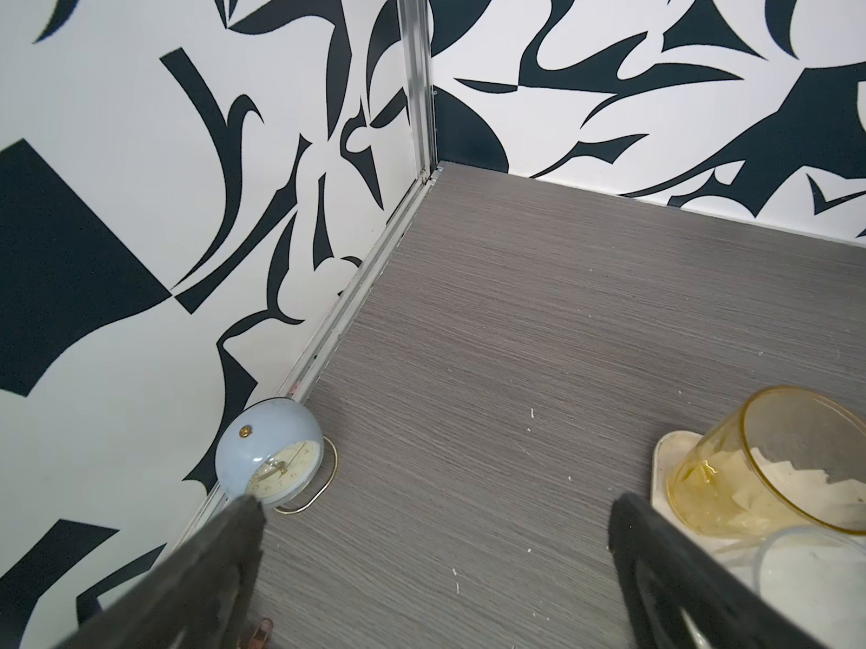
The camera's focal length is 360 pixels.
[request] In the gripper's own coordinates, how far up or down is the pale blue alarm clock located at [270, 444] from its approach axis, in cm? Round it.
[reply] down by 13
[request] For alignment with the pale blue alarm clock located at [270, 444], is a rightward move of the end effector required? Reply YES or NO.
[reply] NO
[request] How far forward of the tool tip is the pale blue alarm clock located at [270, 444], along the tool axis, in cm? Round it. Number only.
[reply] 16
